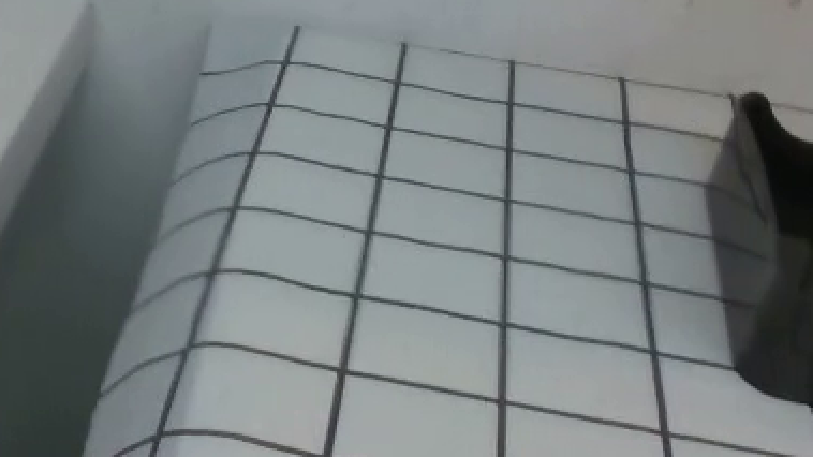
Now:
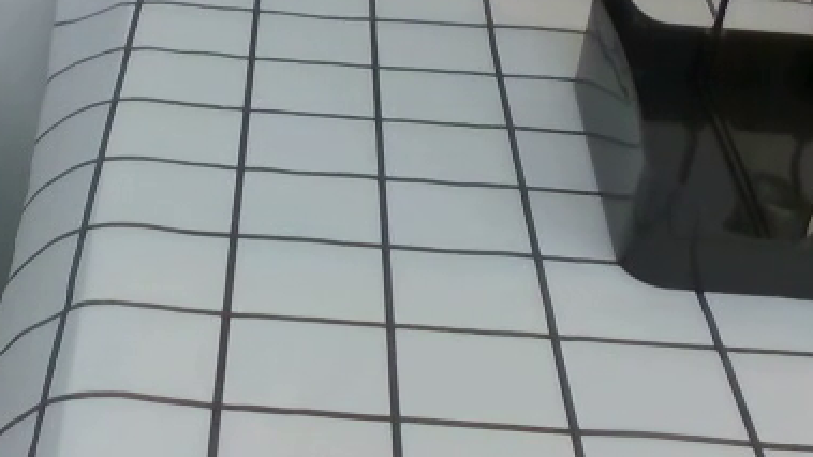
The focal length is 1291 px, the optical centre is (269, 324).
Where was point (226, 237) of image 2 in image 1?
[349, 296]
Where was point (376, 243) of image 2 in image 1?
[495, 320]
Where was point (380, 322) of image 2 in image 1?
[492, 398]
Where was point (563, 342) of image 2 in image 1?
[673, 439]
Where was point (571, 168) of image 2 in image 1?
[695, 270]
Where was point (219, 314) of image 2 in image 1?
[336, 370]
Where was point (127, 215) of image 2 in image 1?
[255, 264]
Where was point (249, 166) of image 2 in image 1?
[378, 231]
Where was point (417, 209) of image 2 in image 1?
[538, 291]
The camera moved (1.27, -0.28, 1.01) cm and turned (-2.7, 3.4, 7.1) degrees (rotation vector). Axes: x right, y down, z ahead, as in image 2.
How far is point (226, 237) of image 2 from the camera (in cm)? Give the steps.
Match in image 1: (349, 296)
Lens distortion: small
Without the rotation = (349, 296) rotated by (2.7, -3.4, -7.1) degrees = (265, 230)
Shift in x = 265 - 226 = 39 px
Pixels from centre = 265 - 269 = -4 px
Depth = (focal length * move right - pixels from centre * move ahead) / shift = (1291 * 1.27 - (-4) * 1.01) / 39 = (1639.57 - (-4.04)) / 39 = 1643.61 / 39 = 42.1 cm
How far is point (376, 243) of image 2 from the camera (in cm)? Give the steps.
Match in image 1: (495, 320)
Lens distortion: small
Without the rotation = (495, 320) rotated by (2.7, -3.4, -7.1) degrees = (411, 237)
Shift in x = 411 - 376 = 35 px
Pixels from centre = 411 - 269 = 142 px
Depth = (focal length * move right - pixels from centre * move ahead) / shift = (1291 * 1.27 - 142 * 1.01) / 35 = (1639.57 - 143.42) / 35 = 1496.15 / 35 = 42.7 cm
